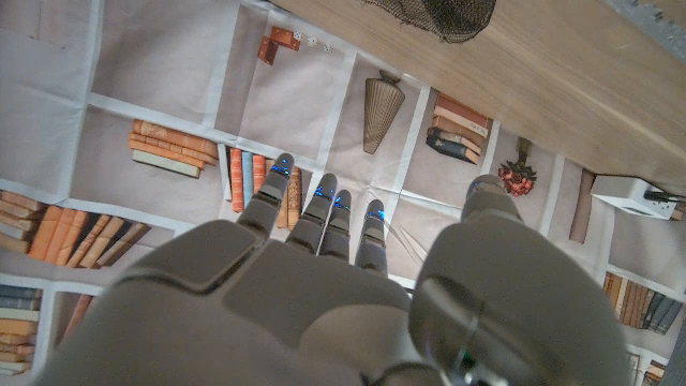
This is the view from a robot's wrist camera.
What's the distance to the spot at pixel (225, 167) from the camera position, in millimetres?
I'd say 406 millimetres.
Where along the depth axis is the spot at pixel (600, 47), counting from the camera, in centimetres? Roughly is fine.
I'd say 24 centimetres.
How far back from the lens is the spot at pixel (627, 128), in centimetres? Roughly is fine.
Maybe 35 centimetres.
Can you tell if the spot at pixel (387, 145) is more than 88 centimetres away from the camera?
No
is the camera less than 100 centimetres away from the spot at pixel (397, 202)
Yes
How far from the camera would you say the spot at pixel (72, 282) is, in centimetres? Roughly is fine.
Somewhere near 40 centimetres.
